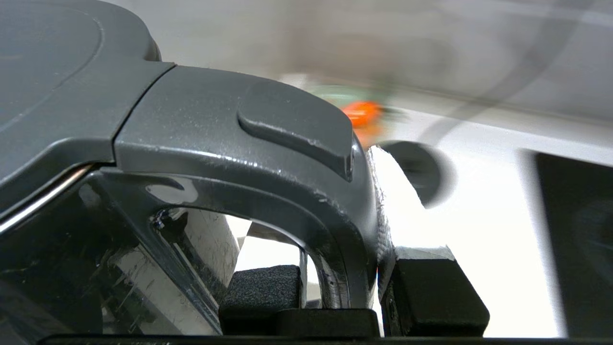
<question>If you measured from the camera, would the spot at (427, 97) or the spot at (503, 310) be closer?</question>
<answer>The spot at (503, 310)</answer>
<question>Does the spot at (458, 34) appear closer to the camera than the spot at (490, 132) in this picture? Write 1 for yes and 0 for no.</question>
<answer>1</answer>
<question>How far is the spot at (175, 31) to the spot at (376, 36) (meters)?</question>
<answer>Approximately 0.37 m</answer>
